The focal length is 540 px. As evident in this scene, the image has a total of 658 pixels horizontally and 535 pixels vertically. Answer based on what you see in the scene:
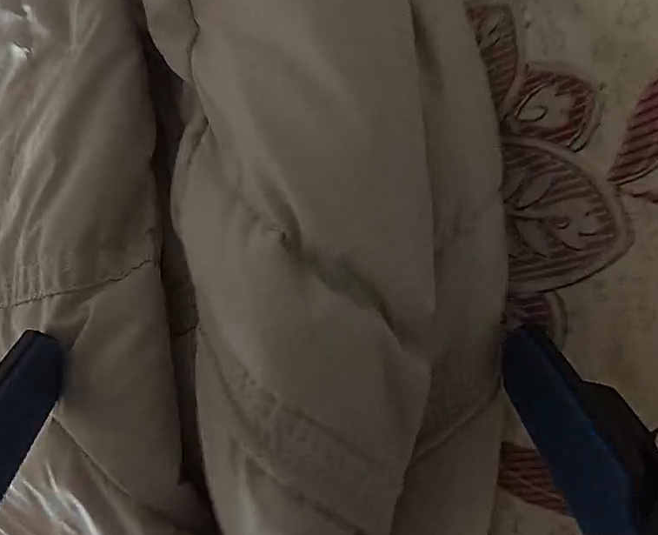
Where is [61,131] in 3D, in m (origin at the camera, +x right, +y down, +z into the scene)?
(-0.063, -0.030, 0.111)

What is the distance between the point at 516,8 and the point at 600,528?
0.125 metres

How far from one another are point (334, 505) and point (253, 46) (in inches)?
3.53

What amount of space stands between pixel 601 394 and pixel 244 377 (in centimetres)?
6.5

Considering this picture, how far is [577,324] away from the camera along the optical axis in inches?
4.77

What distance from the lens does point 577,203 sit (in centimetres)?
12.0

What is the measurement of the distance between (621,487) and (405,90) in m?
0.081

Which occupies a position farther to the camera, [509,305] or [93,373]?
[509,305]

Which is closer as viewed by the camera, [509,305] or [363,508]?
[363,508]

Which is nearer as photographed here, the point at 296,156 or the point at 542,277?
the point at 296,156

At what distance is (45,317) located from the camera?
11.0cm

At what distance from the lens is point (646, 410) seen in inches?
4.27

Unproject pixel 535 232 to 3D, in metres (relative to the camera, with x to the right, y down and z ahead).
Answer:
(0.052, -0.007, 0.128)

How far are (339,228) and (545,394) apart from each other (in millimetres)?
52

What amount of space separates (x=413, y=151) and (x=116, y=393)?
80 millimetres

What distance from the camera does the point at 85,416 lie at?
10.7 centimetres

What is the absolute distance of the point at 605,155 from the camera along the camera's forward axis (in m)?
0.115

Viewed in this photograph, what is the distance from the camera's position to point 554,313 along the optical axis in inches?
4.94

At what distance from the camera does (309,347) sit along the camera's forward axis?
92mm

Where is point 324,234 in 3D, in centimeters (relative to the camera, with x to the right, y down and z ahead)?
(-0.1, -0.6, 9.3)

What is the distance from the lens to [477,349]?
118 millimetres
